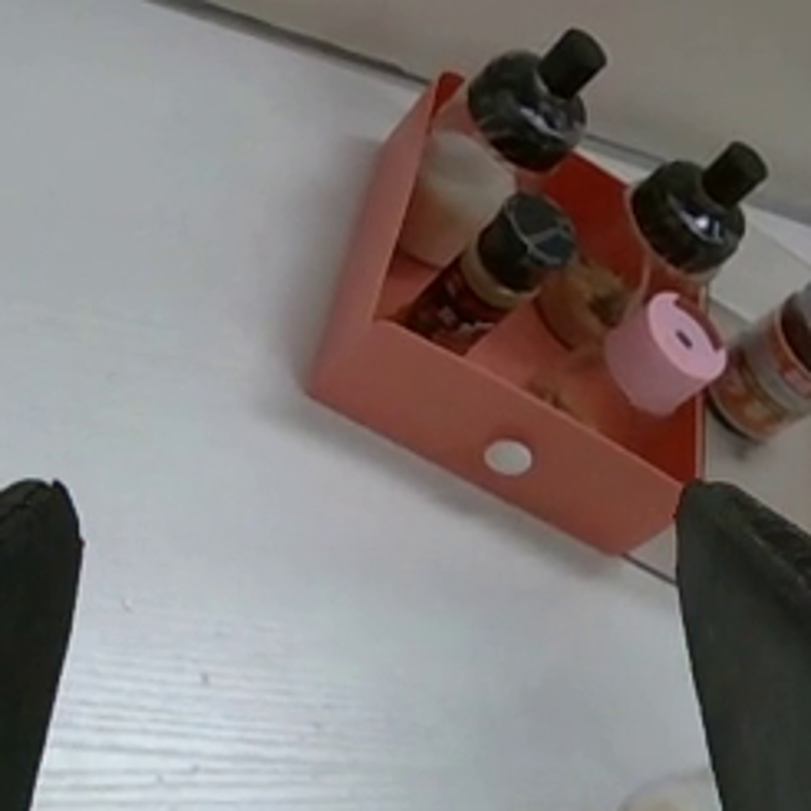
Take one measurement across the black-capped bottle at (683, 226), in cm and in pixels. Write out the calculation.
Physical span ≈ 14.0 cm
Edge pixels: (555, 329), (762, 165)
Span in the image = √((762 − 555)² + (329 − 165)²) = 264 px
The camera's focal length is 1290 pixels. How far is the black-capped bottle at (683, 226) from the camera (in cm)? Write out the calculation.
Depth = focal length × physical span / span in the image = 1290 × 14.0 / 264 = 68.4 cm
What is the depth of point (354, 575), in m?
0.55
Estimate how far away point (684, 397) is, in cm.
59.2
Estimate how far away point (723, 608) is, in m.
0.13
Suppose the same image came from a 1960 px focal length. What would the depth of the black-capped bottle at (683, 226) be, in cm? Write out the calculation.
Depth = focal length × physical span / span in the image = 1960 × 14.0 / 264 = 103.9 cm
